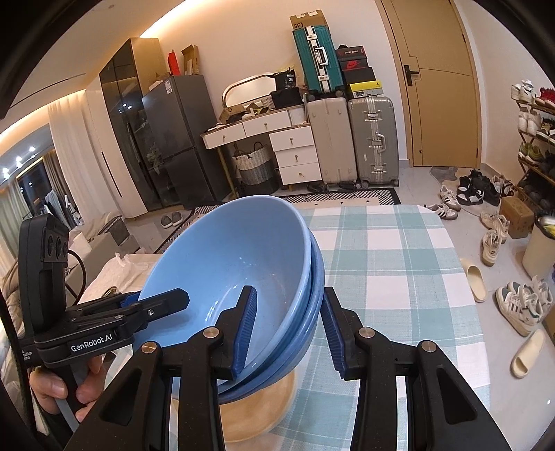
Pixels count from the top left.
Depth check: is the beige plate located at (264, 405) in front of the white dresser located at (278, 138) from the camera's point of view? Write 1 for yes and 0 for no. Answer: 1
Which of the dark fridge located at (173, 138) or the table located at (381, 260) is the shorter distance from the camera? Answer: table
What's the camera's distance to the point at (228, 283)? Measure in m. Answer: 0.23
